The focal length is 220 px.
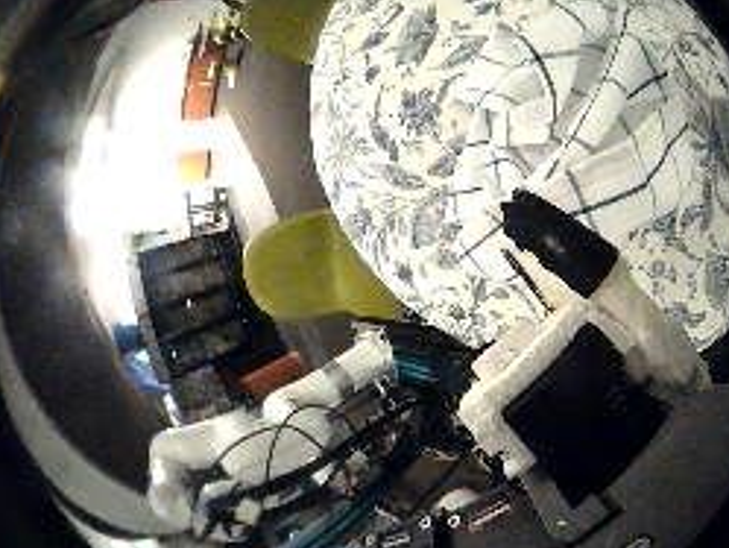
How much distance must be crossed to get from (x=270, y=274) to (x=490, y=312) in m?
0.86

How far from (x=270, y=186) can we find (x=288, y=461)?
2622mm

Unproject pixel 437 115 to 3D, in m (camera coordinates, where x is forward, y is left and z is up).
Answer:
(0.258, -0.097, 0.221)

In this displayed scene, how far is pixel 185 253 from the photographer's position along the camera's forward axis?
295.5 cm

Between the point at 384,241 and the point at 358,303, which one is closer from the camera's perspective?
the point at 384,241

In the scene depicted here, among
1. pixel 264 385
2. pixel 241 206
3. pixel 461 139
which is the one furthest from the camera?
pixel 241 206

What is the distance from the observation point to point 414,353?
504mm

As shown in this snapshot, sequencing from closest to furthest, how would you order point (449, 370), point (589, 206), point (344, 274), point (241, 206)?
point (589, 206), point (449, 370), point (344, 274), point (241, 206)

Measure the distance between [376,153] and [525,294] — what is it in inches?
12.50

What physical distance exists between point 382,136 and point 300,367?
118.68 inches

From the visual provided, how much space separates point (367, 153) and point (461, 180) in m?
0.19

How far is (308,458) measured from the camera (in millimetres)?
321

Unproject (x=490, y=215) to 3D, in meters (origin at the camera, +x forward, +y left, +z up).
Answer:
(0.216, -0.136, 0.064)

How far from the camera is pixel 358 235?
0.43 metres

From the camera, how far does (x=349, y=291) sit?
108.4cm

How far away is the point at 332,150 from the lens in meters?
0.42

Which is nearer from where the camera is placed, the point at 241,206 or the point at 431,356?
the point at 431,356

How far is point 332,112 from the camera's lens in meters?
0.39

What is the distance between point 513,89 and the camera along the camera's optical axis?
14.6 cm

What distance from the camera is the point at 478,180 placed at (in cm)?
23.3

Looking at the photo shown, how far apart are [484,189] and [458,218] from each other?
5.8cm

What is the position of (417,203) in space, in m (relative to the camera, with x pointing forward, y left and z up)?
(0.324, -0.079, 0.107)

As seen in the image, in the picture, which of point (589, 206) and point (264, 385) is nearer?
point (589, 206)
